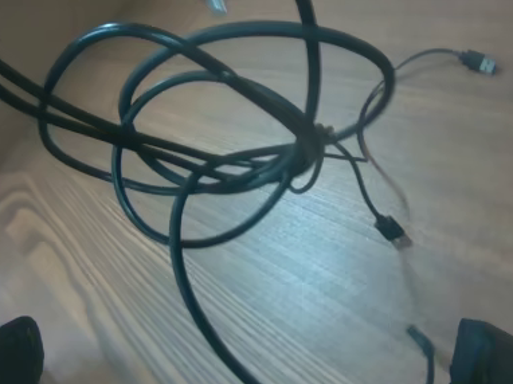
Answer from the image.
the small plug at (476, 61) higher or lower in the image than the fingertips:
higher
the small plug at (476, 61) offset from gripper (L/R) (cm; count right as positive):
21
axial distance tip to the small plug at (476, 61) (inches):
14
